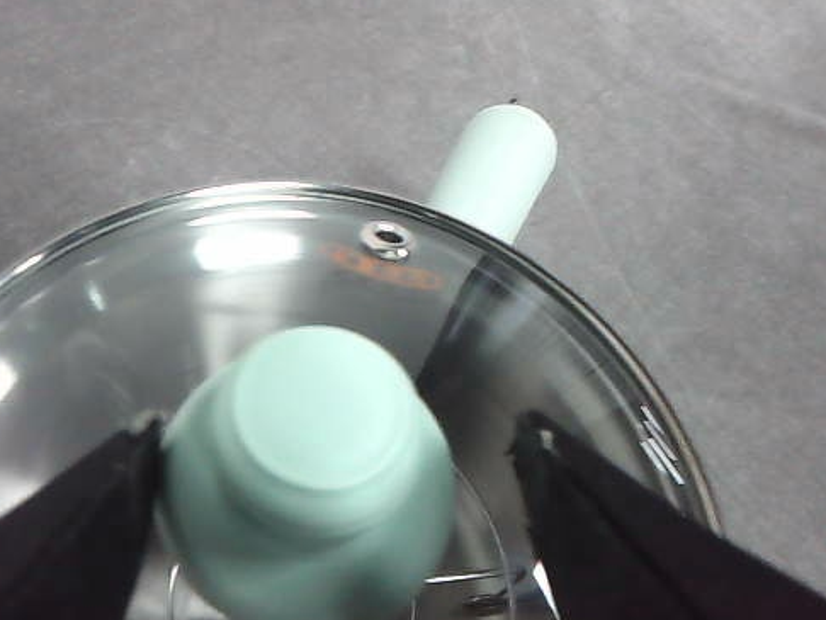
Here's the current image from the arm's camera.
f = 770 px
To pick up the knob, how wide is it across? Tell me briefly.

Looks like 4.5 centimetres.

